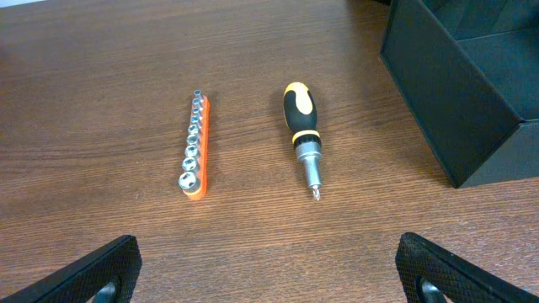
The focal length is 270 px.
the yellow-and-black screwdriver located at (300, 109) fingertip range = 6.7 inches.
